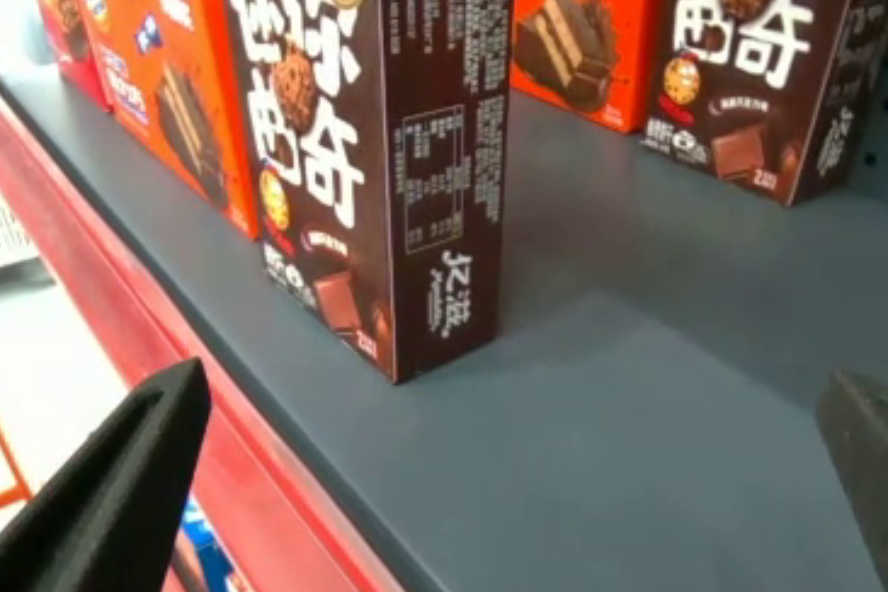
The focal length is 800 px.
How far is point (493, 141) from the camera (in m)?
0.242
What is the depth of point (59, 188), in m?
0.381
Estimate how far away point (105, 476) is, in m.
0.095
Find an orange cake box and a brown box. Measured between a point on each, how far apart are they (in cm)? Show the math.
Orange cake box: pixel (156, 13), depth ≈ 33.4 cm
Brown box: pixel (770, 40), depth ≈ 36.1 cm
Offset in the image plane ≈ 26.9 cm
Depth offset = 36.1 - 33.4 = 2.7 cm
Straight-line distance = sqrt(offset in the image plane^2 + depth offset^2) = sqrt(26.9^2 + 2.7^2) = 27.0 cm
